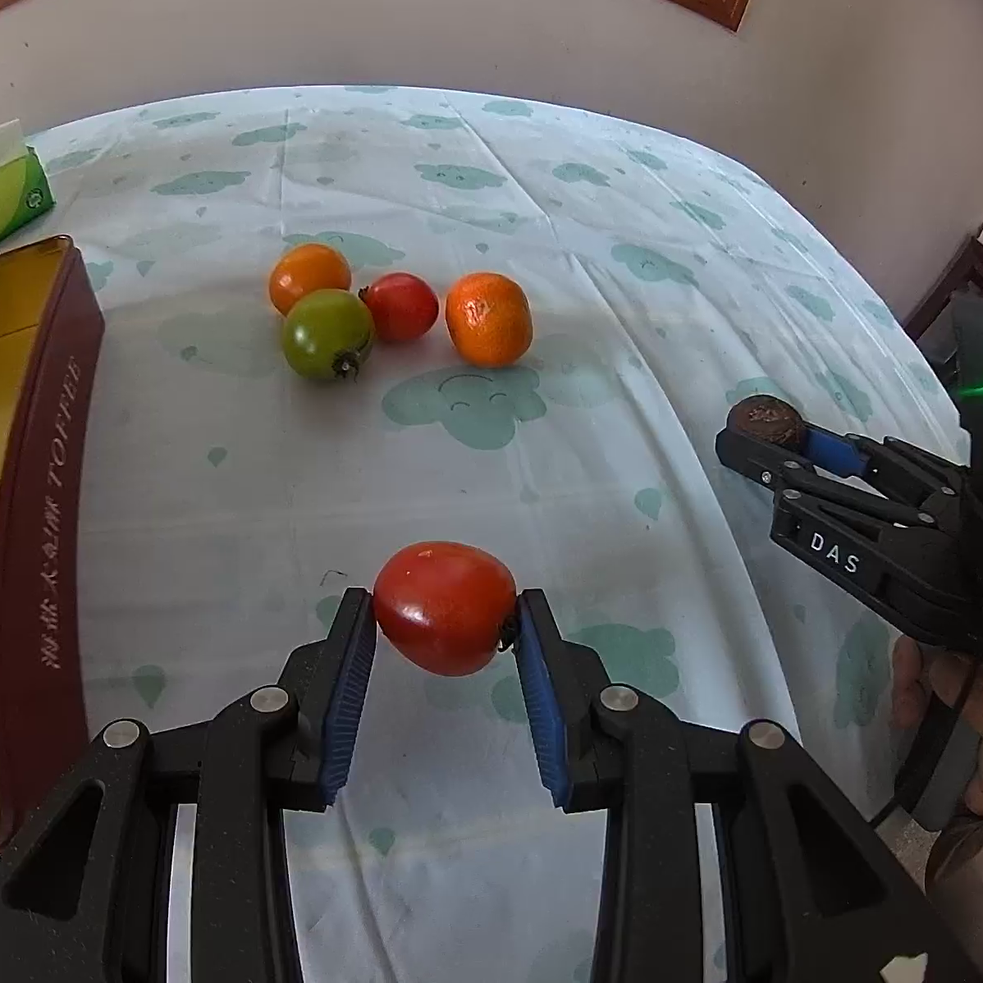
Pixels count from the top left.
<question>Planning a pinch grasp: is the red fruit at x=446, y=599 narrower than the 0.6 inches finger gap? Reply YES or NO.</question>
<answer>NO</answer>
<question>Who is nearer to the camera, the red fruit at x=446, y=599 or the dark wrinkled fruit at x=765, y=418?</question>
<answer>the red fruit</answer>
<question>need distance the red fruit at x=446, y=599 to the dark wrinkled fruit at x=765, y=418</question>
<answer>about 182 millimetres</answer>
